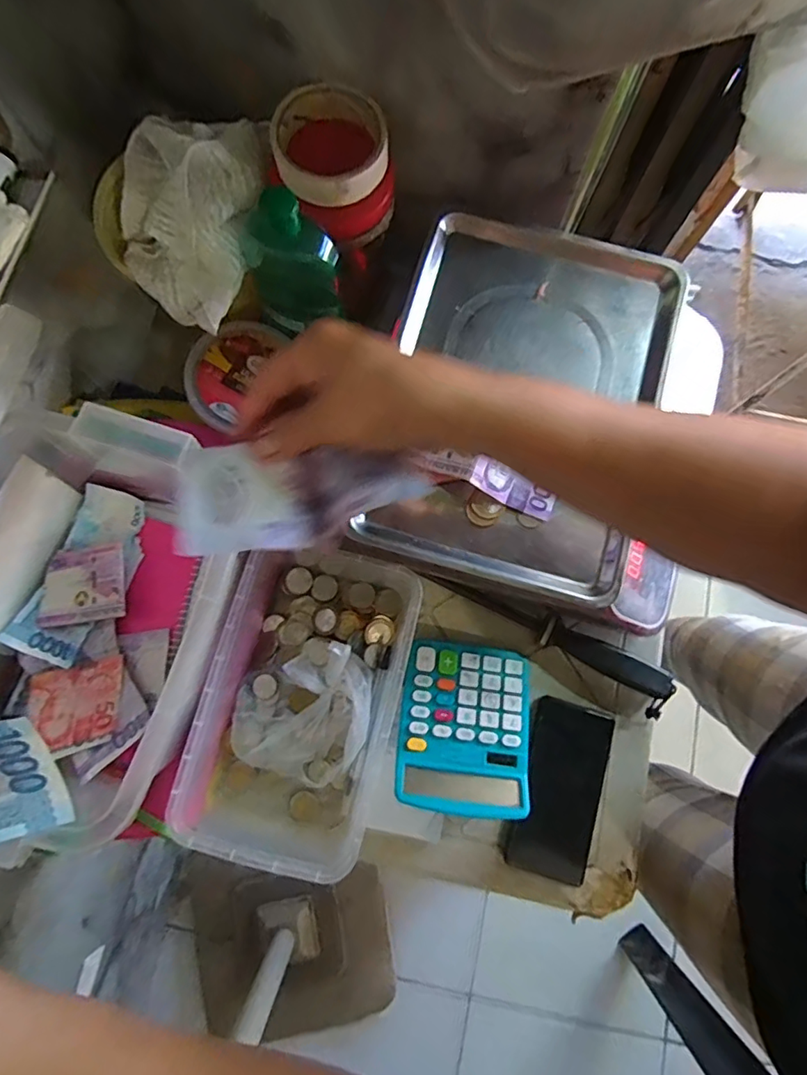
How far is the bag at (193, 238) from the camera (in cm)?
44.9
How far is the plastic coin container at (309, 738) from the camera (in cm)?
48.7
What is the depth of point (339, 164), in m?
0.409
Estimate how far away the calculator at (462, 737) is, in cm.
48.8
